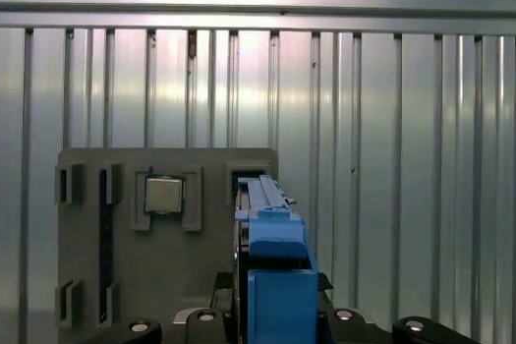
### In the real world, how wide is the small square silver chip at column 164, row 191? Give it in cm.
~3.3 cm

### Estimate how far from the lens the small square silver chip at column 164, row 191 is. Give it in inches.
~14.0 in

